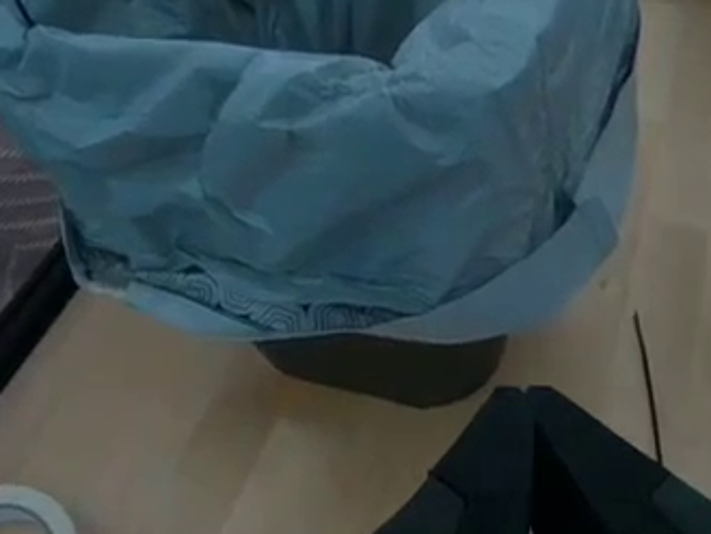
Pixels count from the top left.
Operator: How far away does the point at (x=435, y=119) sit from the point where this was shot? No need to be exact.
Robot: 20 cm
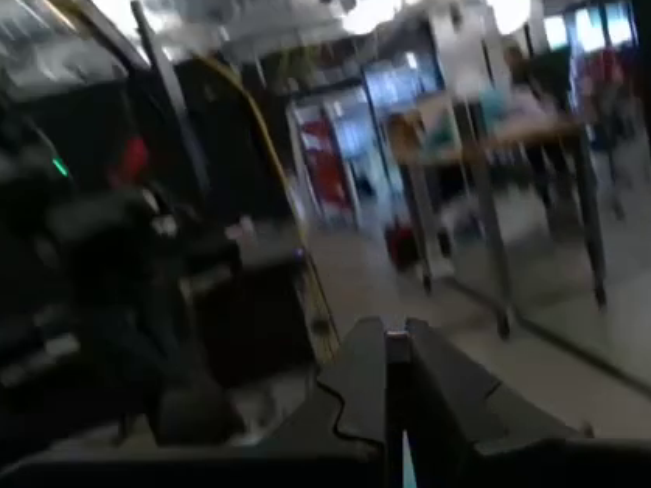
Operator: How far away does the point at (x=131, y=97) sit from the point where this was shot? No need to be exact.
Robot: 242 cm
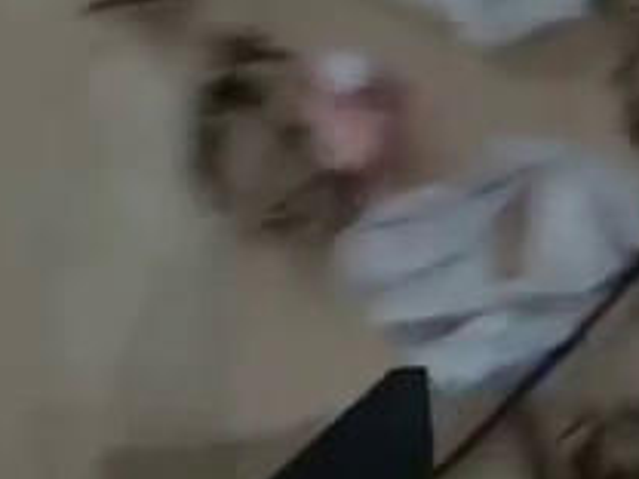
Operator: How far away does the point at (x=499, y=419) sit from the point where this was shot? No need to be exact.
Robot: 23 cm
